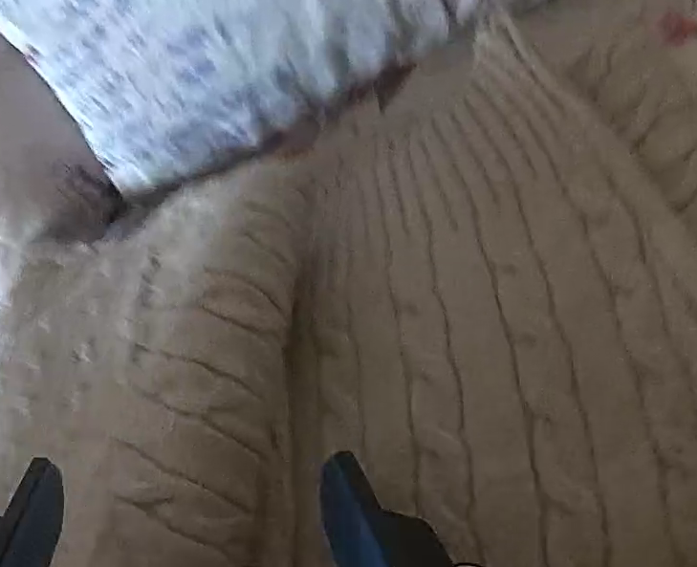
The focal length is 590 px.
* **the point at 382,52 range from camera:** 20.6 centimetres
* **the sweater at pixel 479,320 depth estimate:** 14.8 centimetres
